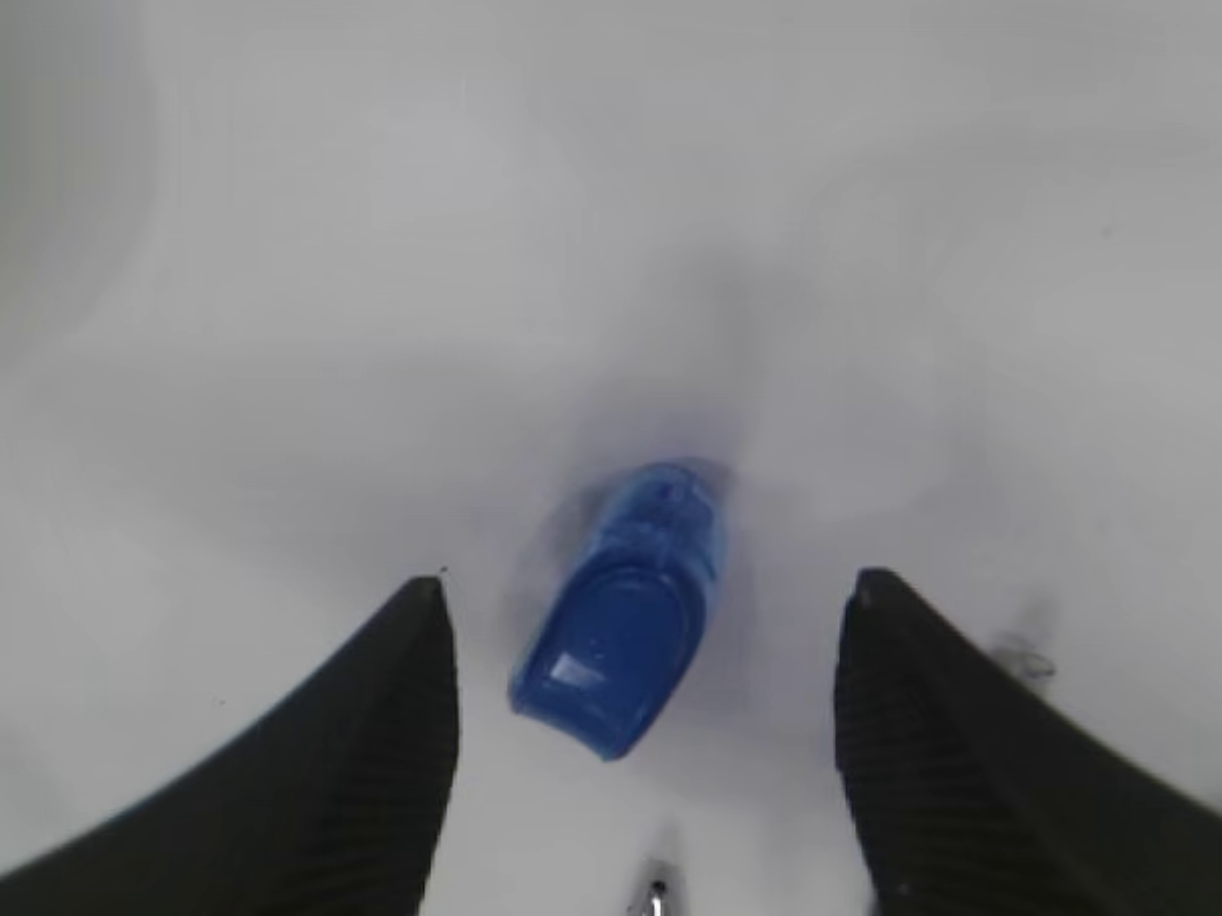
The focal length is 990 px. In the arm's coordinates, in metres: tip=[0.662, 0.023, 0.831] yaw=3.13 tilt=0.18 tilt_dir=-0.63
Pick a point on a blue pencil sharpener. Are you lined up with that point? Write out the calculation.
Blue pencil sharpener: at (627, 606)
Spot straight below the gripper: (643, 586)
Error right in the picture ≈ -0.001 m
Error up in the picture ≈ -0.002 m
Picture right, in the arm's axes = (cos(yaw), sin(yaw)) = (cos(3.13), sin(3.13)) = (-1.000, 0.012)
Picture up, in the arm's axes = (-sin(yaw), cos(yaw)) = (-0.012, -1.000)
Move = error right * picture right + error up * picture up = -0.001 * (-1.000, 0.012) + (-0.002) * (-0.012, -1.000) = (0.001, 0.002) m
Goal = tip + move = (0.662, 0.023) + (0.001, 0.002) = (0.663, 0.025) m
Length of the move = sqrt(0.001^2 + 0.002^2) = 0.002 m
Lined up (within 0.02 m)? 0.002 < 0.02, so yes
